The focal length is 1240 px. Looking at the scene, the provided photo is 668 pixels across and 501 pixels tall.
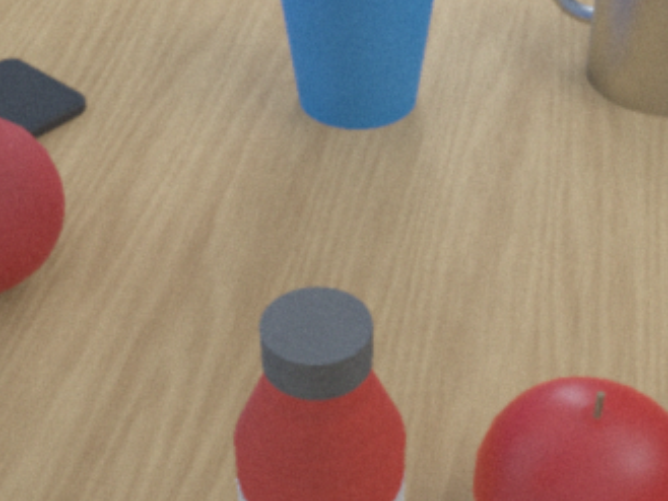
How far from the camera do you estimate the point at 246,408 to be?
34.7cm

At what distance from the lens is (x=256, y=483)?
0.34 meters

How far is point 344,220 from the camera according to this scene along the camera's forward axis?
0.58 m

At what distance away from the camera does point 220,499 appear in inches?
18.04

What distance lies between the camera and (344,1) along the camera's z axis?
584mm

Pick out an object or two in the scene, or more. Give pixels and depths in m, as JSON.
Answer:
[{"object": "bottle", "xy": [321, 497], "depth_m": 0.334}]
